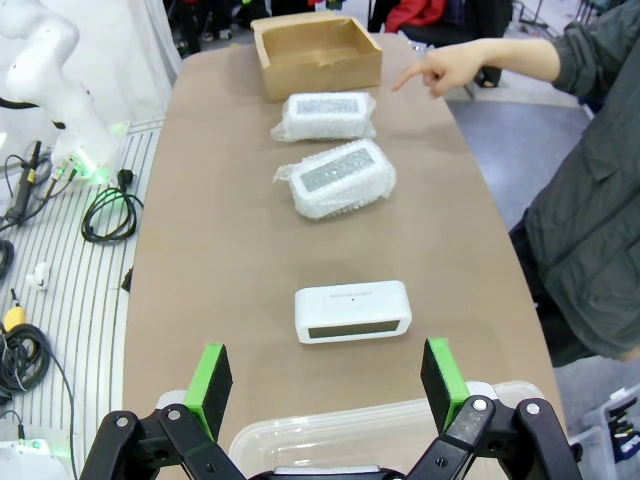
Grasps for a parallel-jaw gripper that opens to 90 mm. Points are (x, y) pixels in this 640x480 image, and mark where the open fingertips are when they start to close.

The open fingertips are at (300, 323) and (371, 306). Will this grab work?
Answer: No

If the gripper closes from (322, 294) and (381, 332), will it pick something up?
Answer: No

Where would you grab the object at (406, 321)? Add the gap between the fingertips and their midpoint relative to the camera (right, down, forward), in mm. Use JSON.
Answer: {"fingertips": [[349, 281], [353, 347]], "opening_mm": 86, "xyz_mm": [37, 79, 436]}

